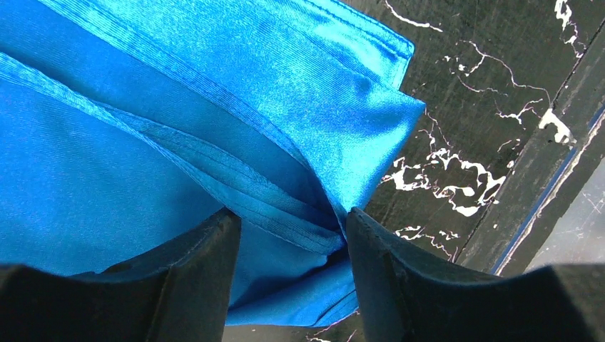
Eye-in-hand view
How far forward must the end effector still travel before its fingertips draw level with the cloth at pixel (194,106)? 1.8 cm from the fingertips.
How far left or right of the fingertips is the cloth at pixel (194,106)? 3.9 cm to the left.
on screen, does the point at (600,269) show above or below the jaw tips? The point at (600,269) appears below the jaw tips in the picture.
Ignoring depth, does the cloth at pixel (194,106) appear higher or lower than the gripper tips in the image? The cloth at pixel (194,106) is higher in the image.
